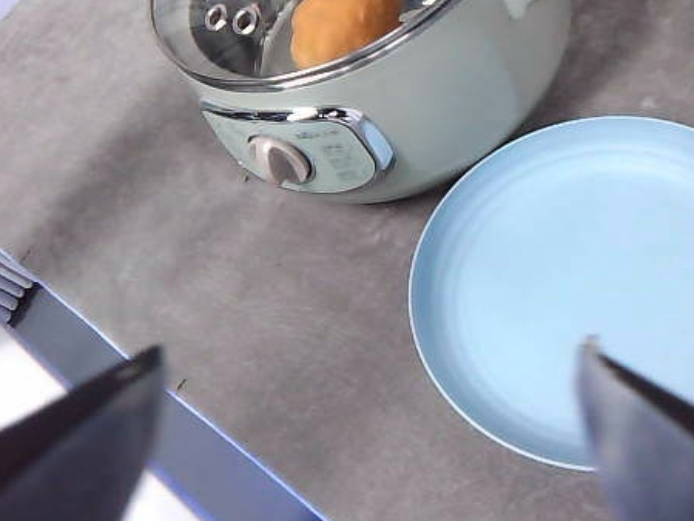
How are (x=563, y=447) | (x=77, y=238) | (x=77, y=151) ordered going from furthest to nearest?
(x=77, y=151) > (x=77, y=238) > (x=563, y=447)

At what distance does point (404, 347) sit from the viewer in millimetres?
410

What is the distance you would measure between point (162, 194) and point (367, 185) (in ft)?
0.723

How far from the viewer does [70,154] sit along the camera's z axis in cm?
63.6

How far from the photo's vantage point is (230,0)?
47.3cm

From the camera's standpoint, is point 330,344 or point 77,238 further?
point 77,238

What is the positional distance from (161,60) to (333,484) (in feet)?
1.427

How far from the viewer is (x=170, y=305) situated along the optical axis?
50.3cm

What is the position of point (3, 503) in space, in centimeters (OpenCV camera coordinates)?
(-4.0, 2.8, 8.4)

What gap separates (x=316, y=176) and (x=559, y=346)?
0.166 m

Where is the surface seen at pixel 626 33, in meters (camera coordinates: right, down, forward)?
(0.184, -0.150, 0.447)

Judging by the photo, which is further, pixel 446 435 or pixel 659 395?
pixel 446 435

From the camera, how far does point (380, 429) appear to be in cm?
39.4

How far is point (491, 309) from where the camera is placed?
1.291 ft

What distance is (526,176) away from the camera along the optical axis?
417mm

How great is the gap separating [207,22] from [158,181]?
162 mm

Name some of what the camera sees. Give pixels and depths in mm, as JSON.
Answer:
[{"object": "plate", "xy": [616, 287], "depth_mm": 370}]

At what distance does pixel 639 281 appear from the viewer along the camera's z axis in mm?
366
